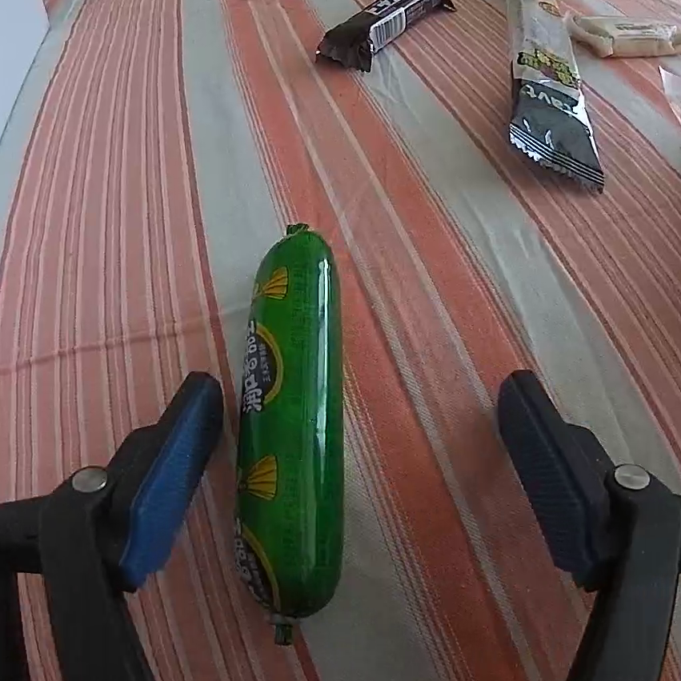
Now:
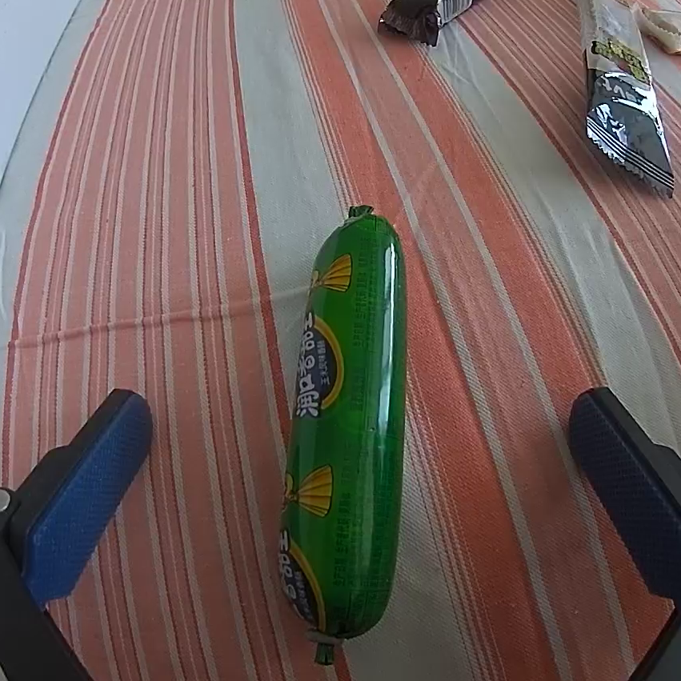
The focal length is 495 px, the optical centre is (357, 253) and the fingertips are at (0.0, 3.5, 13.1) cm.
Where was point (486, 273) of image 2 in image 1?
[418, 277]
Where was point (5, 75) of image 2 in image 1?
out of view
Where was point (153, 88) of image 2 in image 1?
[108, 129]
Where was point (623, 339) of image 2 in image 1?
[556, 328]
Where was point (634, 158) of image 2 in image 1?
[561, 159]
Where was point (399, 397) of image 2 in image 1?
[337, 392]
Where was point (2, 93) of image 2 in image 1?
out of view
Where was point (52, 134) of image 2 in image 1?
[17, 178]
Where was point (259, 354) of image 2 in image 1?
[211, 364]
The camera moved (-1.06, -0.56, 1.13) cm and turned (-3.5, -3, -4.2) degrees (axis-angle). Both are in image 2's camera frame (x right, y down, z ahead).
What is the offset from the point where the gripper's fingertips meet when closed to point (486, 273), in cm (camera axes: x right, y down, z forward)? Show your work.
In image 1: (418, 277)
Lens distortion: too large to triangulate
Depth by eye ≈ 13.5 cm
Right of the camera = (x - centre x) × depth / focal length = (486 - 357) × 13.5 / 495 = 3.5 cm
Down from the camera = (y - centre y) × depth / focal length = (273 - 253) × 13.5 / 495 = 0.5 cm
Offset = (right, down, depth) - fingertips = (3.5, 0.5, 13.5) - (0.0, 3.5, 13.1) = (3.5, -3.0, 0.4) cm
Between the fingers? no
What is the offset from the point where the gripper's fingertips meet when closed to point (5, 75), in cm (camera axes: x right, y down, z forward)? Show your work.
In image 1: out of view, so can't triangulate
Depth by eye ≈ 16.5 cm
Right of the camera ≈ -15.4 cm
Down from the camera ≈ -7.8 cm
Offset = (right, down, depth) - fingertips = (-15.4, -7.8, 16.5) - (0.0, 3.5, 13.1) = (-15.4, -11.3, 3.4) cm
Between the fingers? no
